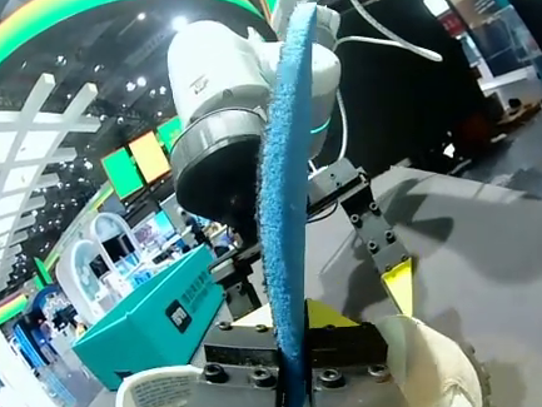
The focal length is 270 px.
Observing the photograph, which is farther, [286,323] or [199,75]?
[199,75]

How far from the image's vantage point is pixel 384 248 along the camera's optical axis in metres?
0.145

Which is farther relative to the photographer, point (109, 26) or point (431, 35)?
point (109, 26)

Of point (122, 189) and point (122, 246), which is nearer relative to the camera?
point (122, 246)

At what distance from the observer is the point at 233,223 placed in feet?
0.592

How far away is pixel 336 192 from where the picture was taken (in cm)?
16.2

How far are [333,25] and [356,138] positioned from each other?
5.602ft

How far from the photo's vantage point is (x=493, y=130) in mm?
2141

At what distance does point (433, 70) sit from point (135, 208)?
686.3 centimetres

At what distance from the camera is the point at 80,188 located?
632.8 centimetres

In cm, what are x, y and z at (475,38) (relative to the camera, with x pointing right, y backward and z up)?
(375.9, -317.4, 322.4)

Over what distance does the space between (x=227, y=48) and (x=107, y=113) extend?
24.036ft

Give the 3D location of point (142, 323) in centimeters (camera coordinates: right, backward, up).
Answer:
(-22.4, -37.9, -20.0)

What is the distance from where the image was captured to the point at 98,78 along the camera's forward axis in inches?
179.25

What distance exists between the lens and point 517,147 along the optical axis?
1.657m

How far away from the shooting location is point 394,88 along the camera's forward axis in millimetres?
1941

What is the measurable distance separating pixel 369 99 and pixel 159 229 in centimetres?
560.4

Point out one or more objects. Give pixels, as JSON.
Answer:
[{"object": "insole", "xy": [288, 192]}]
